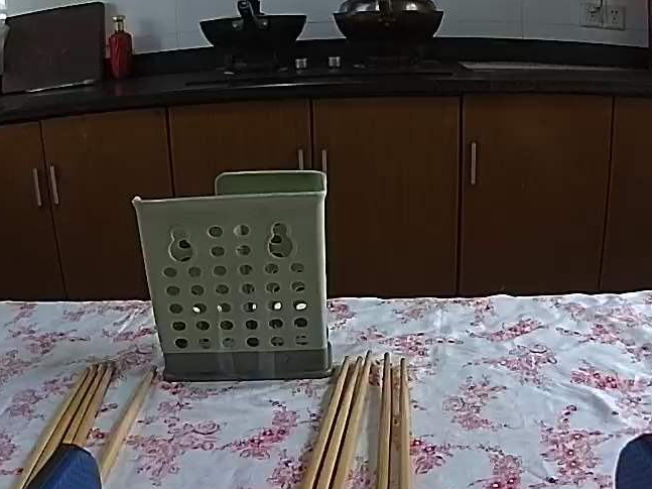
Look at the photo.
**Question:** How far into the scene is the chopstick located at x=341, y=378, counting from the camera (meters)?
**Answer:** Roughly 0.43 m

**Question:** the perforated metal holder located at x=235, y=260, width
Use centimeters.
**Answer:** Roughly 12 cm

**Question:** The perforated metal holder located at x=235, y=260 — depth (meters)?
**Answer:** Roughly 0.40 m

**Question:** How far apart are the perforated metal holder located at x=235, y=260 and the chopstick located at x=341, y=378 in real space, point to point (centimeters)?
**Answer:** Roughly 11 cm

